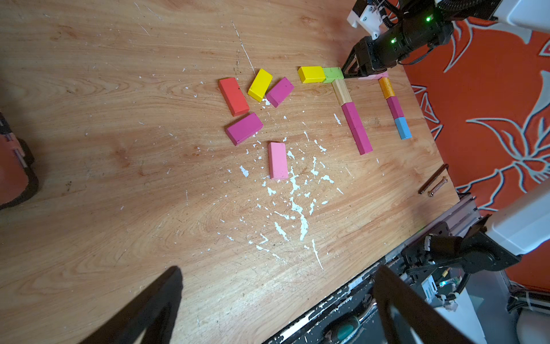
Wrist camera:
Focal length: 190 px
Horizontally, the loose building blocks located at x=243, y=128 is offset from the gripper to the left.
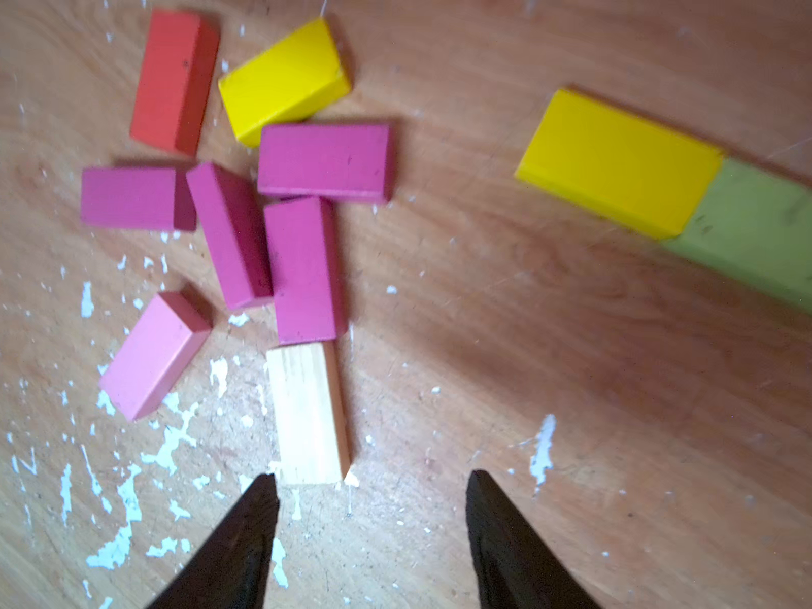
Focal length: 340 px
Horizontally, the wood block located at x=308, y=411 is offset from the gripper to the left.
